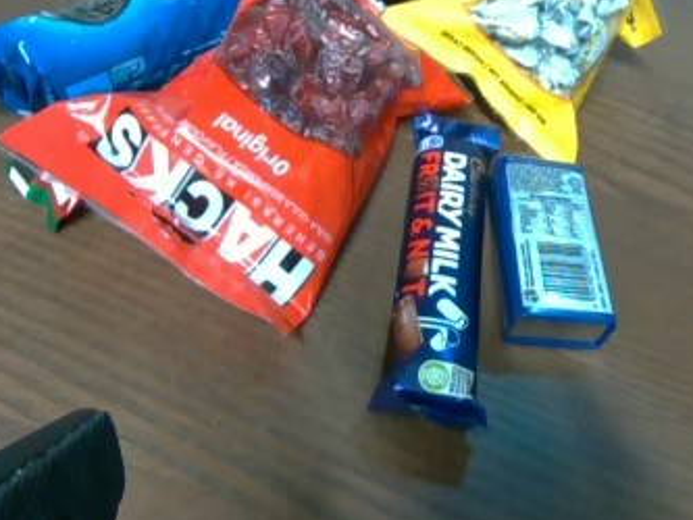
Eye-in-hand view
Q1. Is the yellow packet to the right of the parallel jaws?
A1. Yes

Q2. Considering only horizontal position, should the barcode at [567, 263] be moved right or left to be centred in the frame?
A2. Left

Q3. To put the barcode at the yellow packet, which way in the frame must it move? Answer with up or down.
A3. Up

